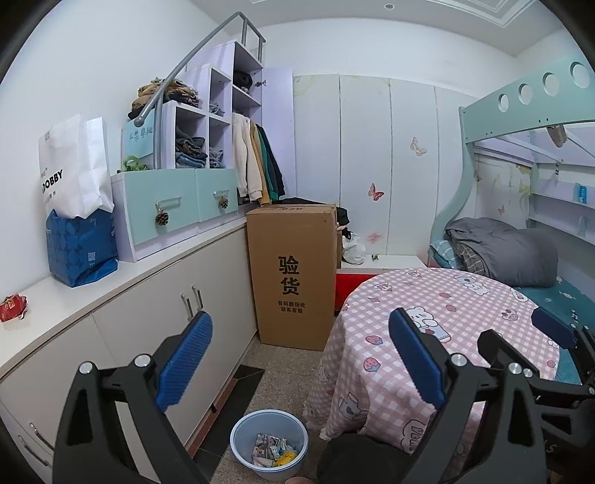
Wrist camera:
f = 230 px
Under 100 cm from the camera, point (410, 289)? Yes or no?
yes

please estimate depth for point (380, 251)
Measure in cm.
It's 175.7 cm away.

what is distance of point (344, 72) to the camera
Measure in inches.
54.7 in from the camera.

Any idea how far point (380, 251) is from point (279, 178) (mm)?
I'd say 965 mm.

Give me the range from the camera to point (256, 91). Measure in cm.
That's 146.8 cm.

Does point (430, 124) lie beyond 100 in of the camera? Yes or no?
no

